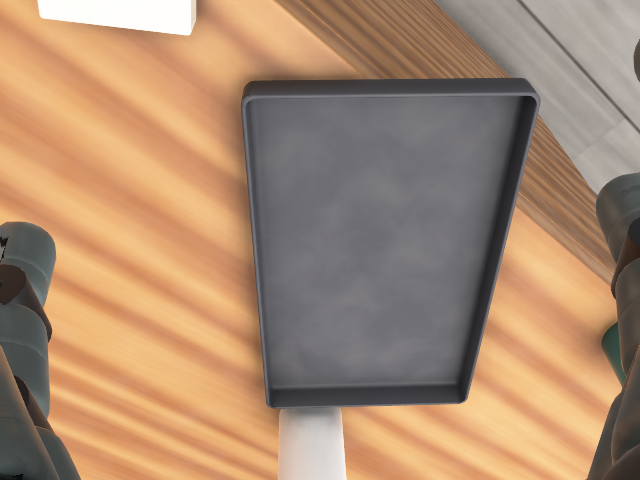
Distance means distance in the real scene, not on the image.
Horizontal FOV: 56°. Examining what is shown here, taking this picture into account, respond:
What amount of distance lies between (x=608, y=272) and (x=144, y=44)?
420 millimetres

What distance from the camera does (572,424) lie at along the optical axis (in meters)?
0.61

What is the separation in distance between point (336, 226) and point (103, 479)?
16.30 inches

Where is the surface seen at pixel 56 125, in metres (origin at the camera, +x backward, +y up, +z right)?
(-0.386, 0.074, -0.170)

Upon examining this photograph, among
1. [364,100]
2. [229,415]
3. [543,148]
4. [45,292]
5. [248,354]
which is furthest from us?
[543,148]

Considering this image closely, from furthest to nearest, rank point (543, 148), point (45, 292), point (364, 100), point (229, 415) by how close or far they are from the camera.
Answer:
point (543, 148)
point (229, 415)
point (364, 100)
point (45, 292)

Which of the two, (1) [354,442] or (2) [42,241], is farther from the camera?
(1) [354,442]

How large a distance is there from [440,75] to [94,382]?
1.424 ft

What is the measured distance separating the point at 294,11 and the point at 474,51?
705 millimetres

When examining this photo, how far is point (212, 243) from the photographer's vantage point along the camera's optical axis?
449mm

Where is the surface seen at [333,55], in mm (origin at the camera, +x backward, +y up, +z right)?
(-363, 112, 8)

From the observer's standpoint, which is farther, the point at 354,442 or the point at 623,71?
the point at 623,71

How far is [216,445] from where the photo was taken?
61.0cm

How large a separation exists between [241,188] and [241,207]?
1.6cm

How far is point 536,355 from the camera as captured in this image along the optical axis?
0.54 metres

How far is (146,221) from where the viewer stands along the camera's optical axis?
435mm

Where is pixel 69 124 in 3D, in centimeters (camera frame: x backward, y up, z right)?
(-38.6, 7.4, -16.1)

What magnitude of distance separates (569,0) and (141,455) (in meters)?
1.02

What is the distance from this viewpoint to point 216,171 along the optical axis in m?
0.41

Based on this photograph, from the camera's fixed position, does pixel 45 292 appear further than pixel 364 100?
No

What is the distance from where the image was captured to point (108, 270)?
462mm

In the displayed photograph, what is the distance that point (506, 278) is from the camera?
481 mm

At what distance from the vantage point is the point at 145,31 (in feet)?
1.15
